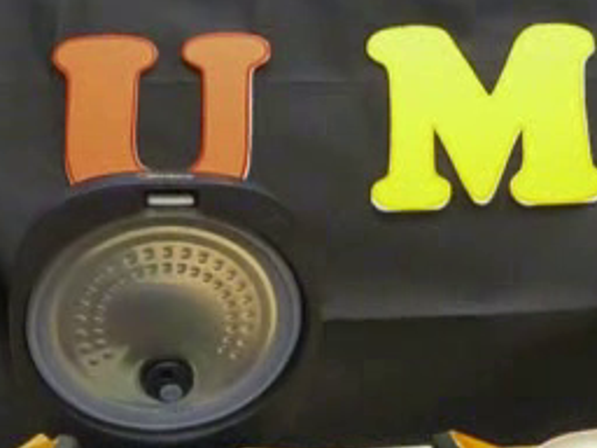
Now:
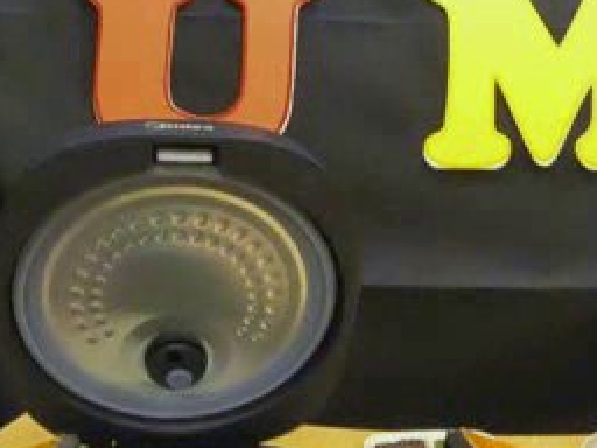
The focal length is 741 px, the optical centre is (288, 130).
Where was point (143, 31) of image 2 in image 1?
[109, 96]
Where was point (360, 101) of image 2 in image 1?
[311, 154]
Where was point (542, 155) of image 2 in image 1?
[479, 194]
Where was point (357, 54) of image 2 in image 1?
[307, 111]
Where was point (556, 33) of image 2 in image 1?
[487, 83]
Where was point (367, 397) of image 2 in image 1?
[329, 418]
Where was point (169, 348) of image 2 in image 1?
[161, 367]
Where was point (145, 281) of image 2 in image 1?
[138, 309]
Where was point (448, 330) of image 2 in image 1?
[403, 358]
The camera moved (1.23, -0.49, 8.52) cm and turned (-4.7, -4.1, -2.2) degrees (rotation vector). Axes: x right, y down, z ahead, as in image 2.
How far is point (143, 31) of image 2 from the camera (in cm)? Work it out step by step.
In image 1: (109, 96)
Lens distortion: too large to triangulate
Depth by eye: about 95.7 cm
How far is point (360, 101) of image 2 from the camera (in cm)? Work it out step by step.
In image 1: (311, 154)
Lens distortion: small
Corrected for the turn = (311, 154) rotated by (4.7, 4.1, 2.2) degrees = (365, 95)
Shift in y = 95 - 101 = -6 px, too small to triangulate
Depth by eye: about 93.7 cm
